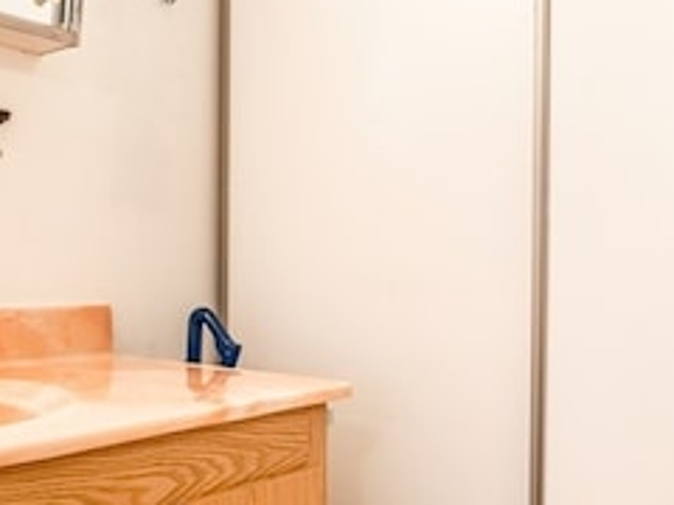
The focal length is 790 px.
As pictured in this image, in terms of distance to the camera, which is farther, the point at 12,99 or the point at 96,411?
the point at 12,99

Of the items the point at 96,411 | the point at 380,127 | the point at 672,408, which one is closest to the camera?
the point at 96,411

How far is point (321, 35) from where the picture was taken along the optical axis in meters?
1.75

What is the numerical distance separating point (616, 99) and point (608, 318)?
1.15 feet

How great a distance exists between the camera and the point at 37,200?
4.75 ft

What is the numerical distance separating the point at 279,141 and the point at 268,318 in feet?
1.29

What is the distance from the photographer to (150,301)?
1701 millimetres

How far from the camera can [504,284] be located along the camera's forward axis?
152 centimetres

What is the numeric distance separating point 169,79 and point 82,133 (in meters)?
0.29

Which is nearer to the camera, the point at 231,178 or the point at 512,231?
the point at 512,231

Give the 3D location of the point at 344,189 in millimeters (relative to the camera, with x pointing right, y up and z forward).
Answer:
(-2, 127, 1702)

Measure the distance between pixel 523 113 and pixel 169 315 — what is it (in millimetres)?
809

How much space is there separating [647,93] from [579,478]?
624 millimetres

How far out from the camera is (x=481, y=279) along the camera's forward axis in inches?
60.8

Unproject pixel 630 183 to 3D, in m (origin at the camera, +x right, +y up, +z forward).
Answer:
(0.44, 0.10, 1.43)

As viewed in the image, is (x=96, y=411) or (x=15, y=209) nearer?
(x=96, y=411)

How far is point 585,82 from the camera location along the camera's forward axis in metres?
1.47

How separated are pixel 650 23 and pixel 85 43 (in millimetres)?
982

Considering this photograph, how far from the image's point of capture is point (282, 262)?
5.83ft

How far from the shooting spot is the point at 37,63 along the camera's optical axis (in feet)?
4.81

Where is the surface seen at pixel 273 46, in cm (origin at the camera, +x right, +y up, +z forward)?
(-16, 45, 182)

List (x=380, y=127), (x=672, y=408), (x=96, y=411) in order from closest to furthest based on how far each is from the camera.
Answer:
1. (x=96, y=411)
2. (x=672, y=408)
3. (x=380, y=127)

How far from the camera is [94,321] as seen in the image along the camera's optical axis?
1533mm
